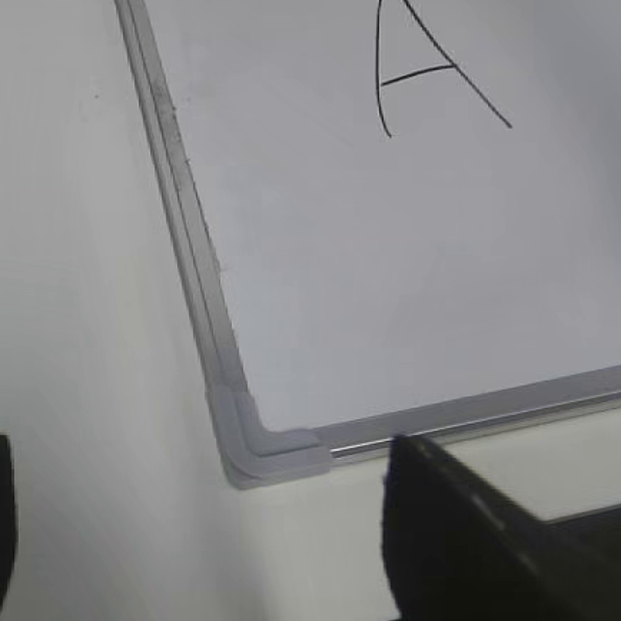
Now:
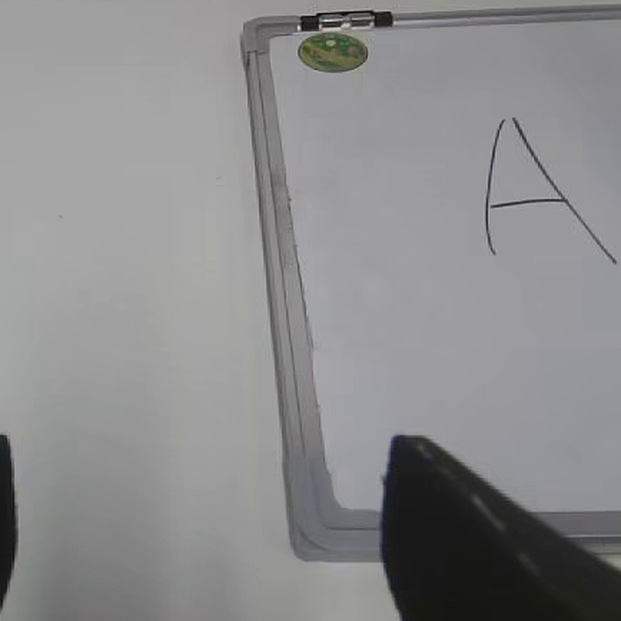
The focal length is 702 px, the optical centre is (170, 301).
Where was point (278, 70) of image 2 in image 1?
out of view
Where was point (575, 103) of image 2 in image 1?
out of view
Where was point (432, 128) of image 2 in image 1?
[312, 5]
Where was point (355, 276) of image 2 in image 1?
[253, 185]
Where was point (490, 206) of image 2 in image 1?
[380, 85]
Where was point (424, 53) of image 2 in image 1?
out of view
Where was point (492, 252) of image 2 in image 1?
[388, 134]
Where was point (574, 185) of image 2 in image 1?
[462, 47]
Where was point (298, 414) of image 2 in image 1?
[213, 342]
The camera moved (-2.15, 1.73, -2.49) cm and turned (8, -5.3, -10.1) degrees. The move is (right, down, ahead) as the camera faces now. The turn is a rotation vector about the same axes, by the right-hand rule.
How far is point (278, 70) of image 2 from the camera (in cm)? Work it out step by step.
Same point in image 1: out of view, so can't triangulate
Estimated depth ≈ 56.4 cm
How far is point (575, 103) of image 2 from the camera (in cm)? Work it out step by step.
Same point in image 1: out of view, so can't triangulate
Estimated depth ≈ 51.6 cm
